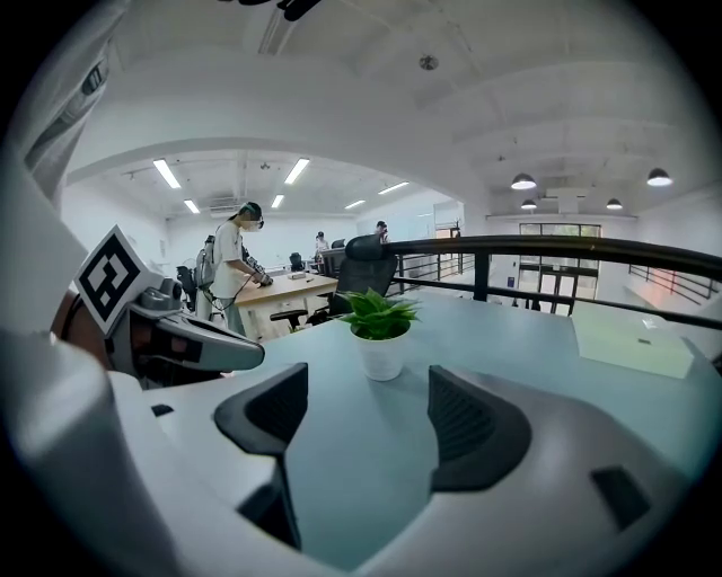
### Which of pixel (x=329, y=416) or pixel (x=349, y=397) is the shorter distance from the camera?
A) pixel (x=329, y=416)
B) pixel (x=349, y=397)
A

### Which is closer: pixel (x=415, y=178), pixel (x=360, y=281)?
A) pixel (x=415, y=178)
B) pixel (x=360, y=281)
B

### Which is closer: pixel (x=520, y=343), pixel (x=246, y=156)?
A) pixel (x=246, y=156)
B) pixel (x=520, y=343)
B

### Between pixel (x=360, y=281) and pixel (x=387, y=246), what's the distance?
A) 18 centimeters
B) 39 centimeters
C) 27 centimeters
C

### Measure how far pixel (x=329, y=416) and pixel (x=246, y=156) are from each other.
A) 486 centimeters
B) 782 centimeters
A

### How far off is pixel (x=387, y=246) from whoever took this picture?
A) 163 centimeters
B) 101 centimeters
B

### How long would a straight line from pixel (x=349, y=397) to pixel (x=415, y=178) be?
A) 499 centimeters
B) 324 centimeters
B

